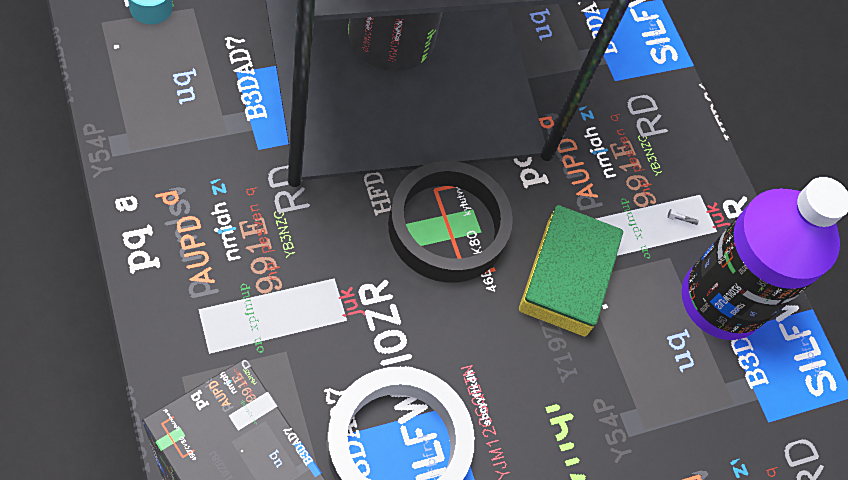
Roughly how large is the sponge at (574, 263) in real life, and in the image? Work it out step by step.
Real size ≈ 9.0 cm
Endpoints: (554, 324), (590, 217)
Apparent size = √((590 − 554)² + (324 − 217)²) = 113 px
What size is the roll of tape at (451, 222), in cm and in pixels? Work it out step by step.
Real size ≈ 9.3 cm
Endpoints: (395, 194), (503, 248)
Apparent size = √((503 − 395)² + (248 − 194)²) = 121 px
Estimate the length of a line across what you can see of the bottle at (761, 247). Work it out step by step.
Real size ≈ 6.7 cm
Endpoints: (734, 220), (803, 289)
Apparent size = √((803 − 734)² + (289 − 220)²) = 98 px
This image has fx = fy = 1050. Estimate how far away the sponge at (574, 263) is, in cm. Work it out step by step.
Depth = focal length × real size / apparent size = 1050 × 9.0 / 113 = 83.6 cm
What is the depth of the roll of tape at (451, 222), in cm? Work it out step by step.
Depth = focal length × real size / apparent size = 1050 × 9.3 / 121 = 80.7 cm
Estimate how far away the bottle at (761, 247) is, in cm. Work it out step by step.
Depth = focal length × real size / apparent size = 1050 × 6.7 / 98 = 71.8 cm
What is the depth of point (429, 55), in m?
0.88
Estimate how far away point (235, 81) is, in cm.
85.9
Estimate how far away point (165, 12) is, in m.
0.87
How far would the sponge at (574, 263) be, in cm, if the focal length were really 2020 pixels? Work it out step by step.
Depth = focal length × real size / apparent size = 2020 × 9.0 / 113 = 160.9 cm
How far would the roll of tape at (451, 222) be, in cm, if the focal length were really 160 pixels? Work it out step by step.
Depth = focal length × real size / apparent size = 160 × 9.3 / 121 = 12.3 cm
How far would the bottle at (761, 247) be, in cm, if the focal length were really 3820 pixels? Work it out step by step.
Depth = focal length × real size / apparent size = 3820 × 6.7 / 98 = 261.2 cm
